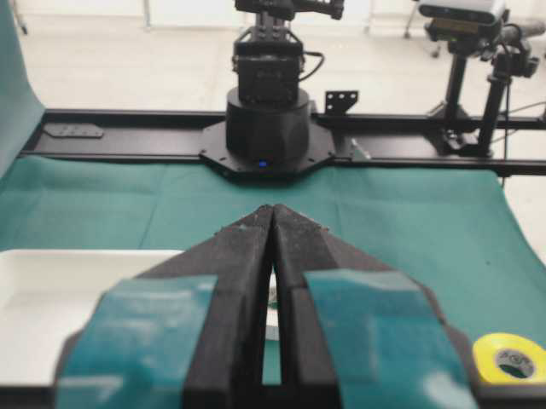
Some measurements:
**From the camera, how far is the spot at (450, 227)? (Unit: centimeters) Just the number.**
69.4

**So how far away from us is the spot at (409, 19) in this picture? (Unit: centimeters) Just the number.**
389.1

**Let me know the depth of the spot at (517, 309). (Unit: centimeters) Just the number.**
9.0

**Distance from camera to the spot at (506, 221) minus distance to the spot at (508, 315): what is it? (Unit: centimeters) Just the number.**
62.0

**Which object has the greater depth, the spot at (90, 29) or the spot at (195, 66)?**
spot at (90, 29)

